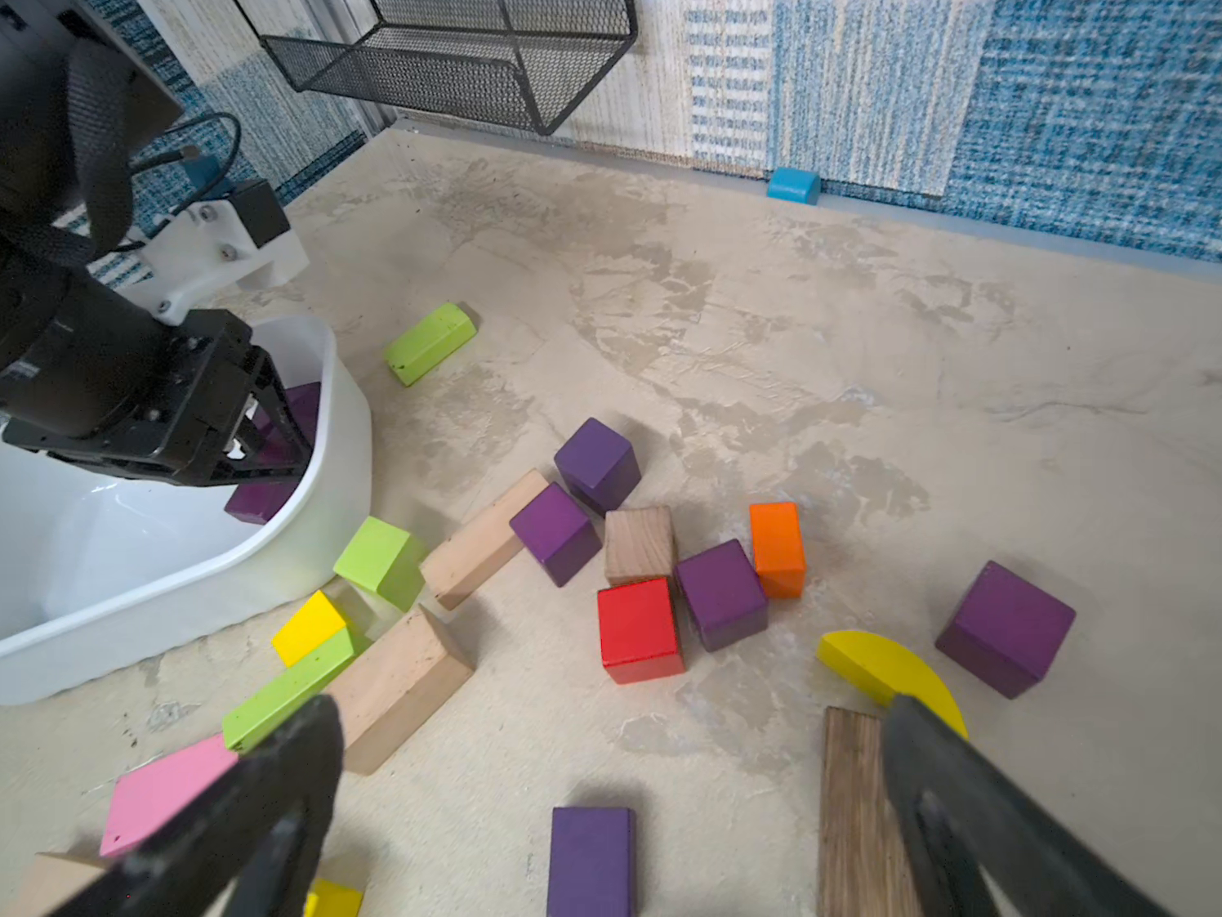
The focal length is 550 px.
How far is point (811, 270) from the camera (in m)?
0.357
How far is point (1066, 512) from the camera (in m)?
0.241
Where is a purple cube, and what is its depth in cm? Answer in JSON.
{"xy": [1011, 622], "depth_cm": 19.5}
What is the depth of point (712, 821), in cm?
20.6
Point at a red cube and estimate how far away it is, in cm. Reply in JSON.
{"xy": [641, 653], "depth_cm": 21.8}
